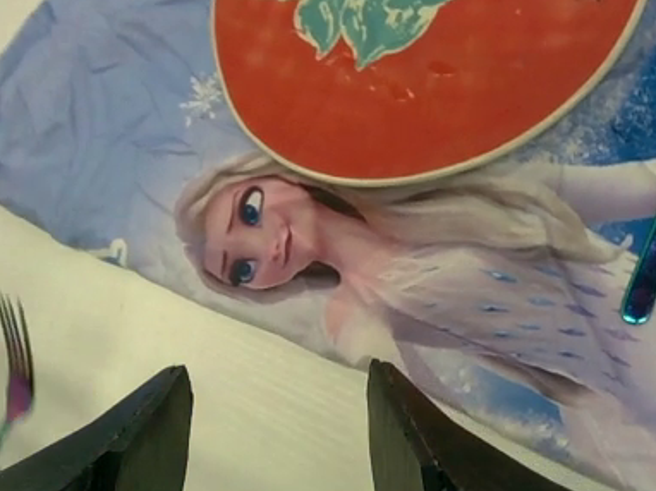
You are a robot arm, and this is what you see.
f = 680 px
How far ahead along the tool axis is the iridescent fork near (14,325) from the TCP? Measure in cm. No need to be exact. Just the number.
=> 18
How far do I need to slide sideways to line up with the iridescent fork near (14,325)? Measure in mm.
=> left: 175
